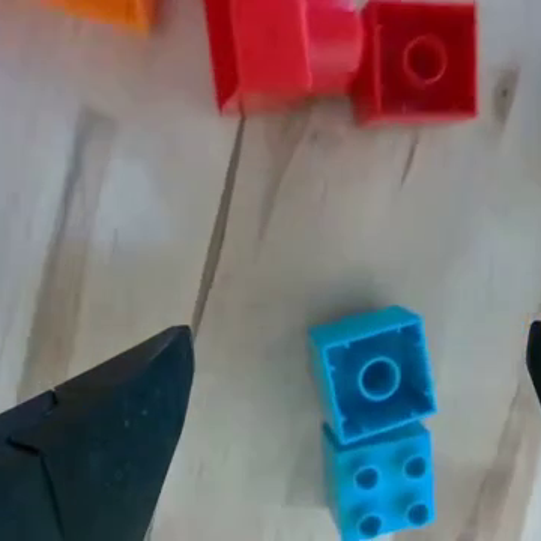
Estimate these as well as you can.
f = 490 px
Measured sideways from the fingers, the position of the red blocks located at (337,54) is 8 mm left.
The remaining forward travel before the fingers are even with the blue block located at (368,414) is 27 mm.
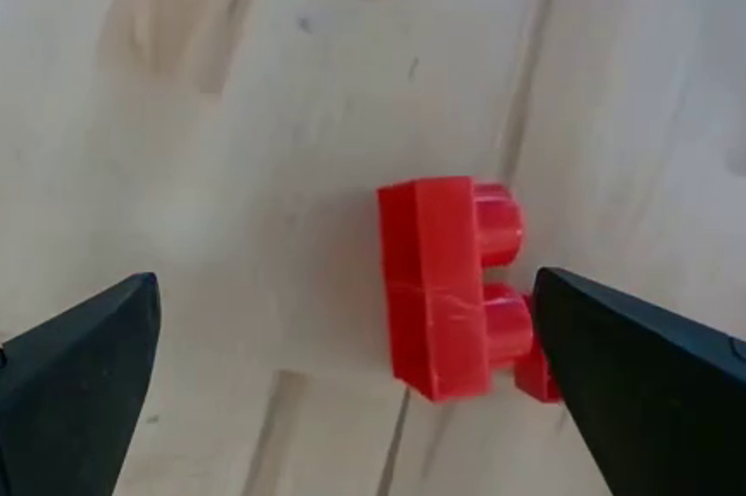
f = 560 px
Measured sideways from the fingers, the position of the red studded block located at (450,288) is 30 mm right.
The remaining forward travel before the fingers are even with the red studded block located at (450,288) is 46 mm.
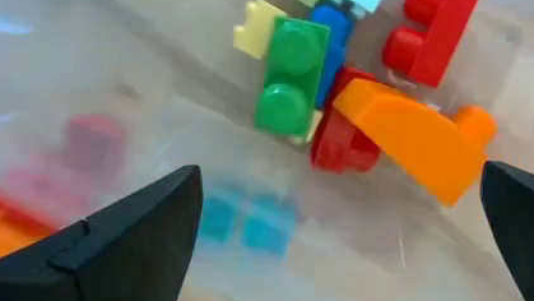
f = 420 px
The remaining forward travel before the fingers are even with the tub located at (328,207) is 153 mm.
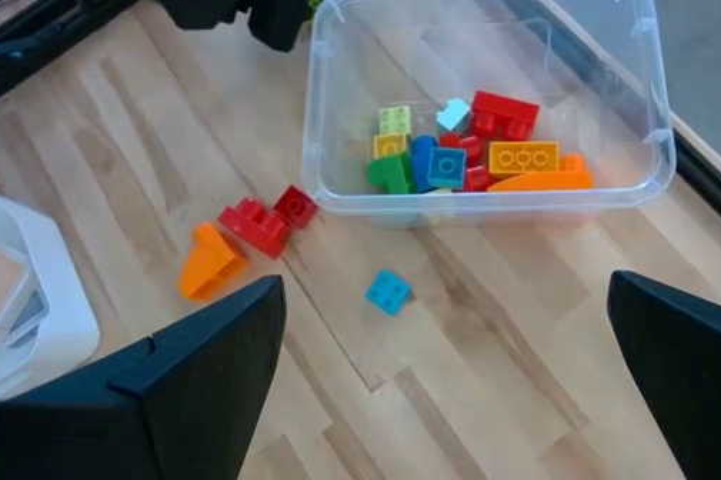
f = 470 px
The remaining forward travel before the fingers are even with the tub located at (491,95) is 376 mm.
